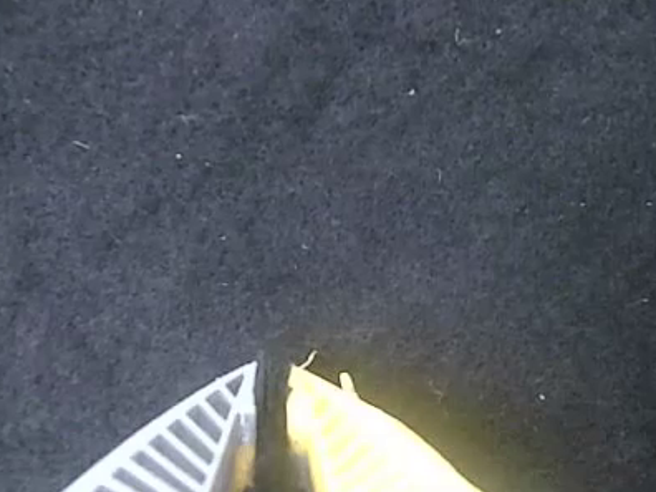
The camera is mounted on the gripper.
- Am I right that the spot at pixel x=451, y=270 is closer to the camera than the spot at pixel x=204, y=461, or not? Reply YES or NO.
= NO
- How far back from the lens is the spot at pixel x=265, y=212, in cm? Digits only.
= 14.5
- What's the depth to the spot at pixel x=207, y=439, in cm? Digits only.
= 10.9
- What distance separates the spot at pixel x=451, y=270 from the spot at pixel x=580, y=428, in cm? Digits only.
= 3.8
- Where along the depth axis is the spot at pixel x=580, y=428, counting from the camera, in cm? Digits only.
= 14.1
- Tell me how far into the scene the spot at pixel x=206, y=83 sits, measured from the camera. [cm] Digits only.
= 14.7
- What's the z-distance of the spot at pixel x=289, y=28 from the camera, in cm? Digits only.
= 14.9
